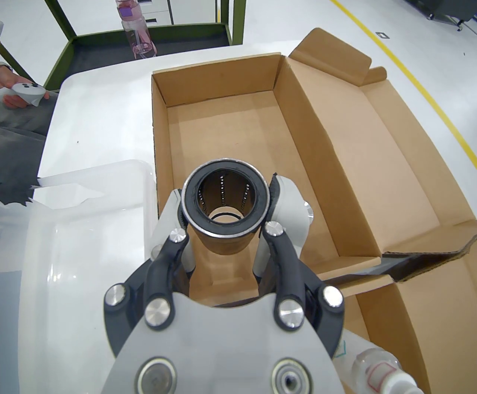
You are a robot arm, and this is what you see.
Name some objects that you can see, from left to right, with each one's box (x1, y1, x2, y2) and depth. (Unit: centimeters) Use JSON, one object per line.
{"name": "green metal cart", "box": [0, 0, 246, 90], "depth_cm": 68.6}
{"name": "white plastic tray", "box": [18, 160, 158, 394], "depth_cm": 24.7}
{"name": "pink water bottle", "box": [116, 0, 157, 59], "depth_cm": 51.5}
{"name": "white drawer cabinet", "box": [143, 10, 171, 27], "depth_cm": 134.7}
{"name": "open cardboard box", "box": [152, 29, 477, 304], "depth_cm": 22.6}
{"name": "white drawer cabinet", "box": [170, 0, 216, 24], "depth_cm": 132.7}

